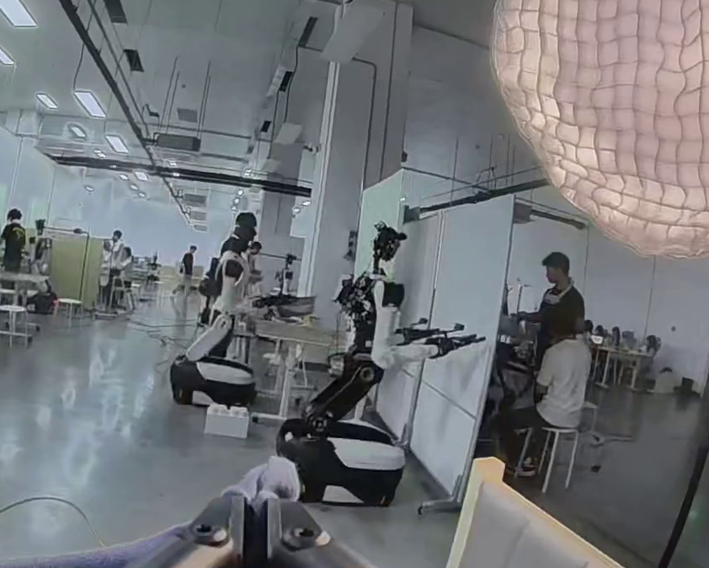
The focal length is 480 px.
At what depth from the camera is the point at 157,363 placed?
483.4 centimetres

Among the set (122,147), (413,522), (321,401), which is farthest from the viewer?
(122,147)

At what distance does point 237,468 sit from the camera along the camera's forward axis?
2666mm

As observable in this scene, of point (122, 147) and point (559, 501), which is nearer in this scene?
point (559, 501)

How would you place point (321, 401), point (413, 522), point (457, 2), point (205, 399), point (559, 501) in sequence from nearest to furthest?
point (413, 522), point (321, 401), point (559, 501), point (205, 399), point (457, 2)

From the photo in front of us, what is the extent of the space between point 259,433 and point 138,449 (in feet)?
3.187

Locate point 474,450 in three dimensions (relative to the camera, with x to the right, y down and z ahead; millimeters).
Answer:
(707, 930, 2593)

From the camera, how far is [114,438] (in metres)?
2.666

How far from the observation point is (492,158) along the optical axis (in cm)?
716.0

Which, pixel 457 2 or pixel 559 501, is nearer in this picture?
pixel 559 501

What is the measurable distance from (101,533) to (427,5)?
6.426 metres

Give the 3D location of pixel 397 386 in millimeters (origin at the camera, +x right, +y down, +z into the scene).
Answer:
(355, 801, 3735)

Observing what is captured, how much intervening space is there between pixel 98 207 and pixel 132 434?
4.599 m

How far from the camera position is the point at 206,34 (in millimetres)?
6149

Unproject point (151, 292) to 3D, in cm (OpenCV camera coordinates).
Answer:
(-276.5, 10.4, 614.7)

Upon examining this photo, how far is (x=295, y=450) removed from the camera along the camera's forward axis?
7.936ft

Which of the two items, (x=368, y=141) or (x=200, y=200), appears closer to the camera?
(x=368, y=141)

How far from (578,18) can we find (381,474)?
2.262m

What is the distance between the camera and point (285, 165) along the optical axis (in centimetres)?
690.6

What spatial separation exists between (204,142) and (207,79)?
1.029 metres

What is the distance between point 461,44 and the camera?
644.1 centimetres

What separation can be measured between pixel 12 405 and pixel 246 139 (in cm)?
545.1

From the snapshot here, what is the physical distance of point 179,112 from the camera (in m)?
6.988
